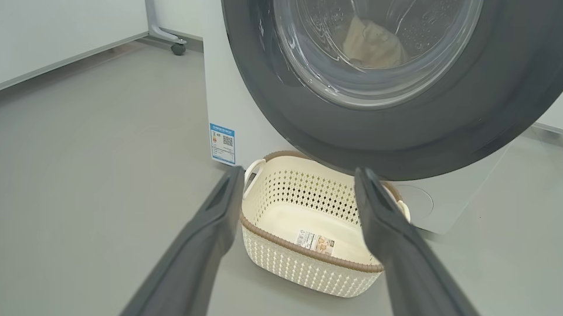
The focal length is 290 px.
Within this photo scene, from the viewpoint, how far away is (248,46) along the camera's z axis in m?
0.476

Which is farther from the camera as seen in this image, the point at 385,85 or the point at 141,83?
the point at 141,83

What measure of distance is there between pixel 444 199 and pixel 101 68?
128.7cm

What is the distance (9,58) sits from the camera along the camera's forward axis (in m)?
0.869

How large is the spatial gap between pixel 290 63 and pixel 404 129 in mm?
225

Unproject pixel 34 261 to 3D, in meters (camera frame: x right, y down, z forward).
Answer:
(-0.444, 0.187, 0.537)

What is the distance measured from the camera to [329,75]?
496mm

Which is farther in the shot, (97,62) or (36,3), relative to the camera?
(97,62)

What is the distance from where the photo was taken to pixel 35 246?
22.05 inches

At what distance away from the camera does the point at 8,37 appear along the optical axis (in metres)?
0.841

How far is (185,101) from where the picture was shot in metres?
1.009

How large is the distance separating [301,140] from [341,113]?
0.090 metres

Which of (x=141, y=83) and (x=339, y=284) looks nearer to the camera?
(x=339, y=284)

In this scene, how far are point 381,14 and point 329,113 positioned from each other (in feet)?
0.607

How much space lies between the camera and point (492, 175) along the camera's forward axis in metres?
0.831

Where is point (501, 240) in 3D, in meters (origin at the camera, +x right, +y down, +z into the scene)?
(0.520, 0.198, 0.652)

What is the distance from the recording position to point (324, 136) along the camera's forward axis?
51.1cm

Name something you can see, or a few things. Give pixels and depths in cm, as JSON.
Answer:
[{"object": "basket", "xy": [311, 264], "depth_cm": 44.4}]
